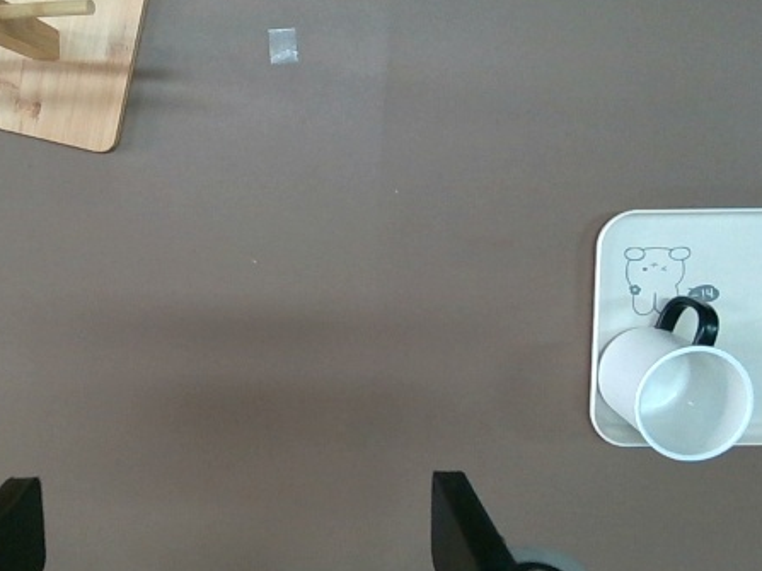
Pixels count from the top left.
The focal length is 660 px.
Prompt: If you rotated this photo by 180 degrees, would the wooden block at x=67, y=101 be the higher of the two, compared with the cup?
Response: No.

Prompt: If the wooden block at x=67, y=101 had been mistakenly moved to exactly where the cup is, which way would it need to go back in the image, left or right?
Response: Left.

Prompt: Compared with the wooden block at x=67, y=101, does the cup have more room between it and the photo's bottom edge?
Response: No.

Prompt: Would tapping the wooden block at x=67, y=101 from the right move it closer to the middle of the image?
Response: No.

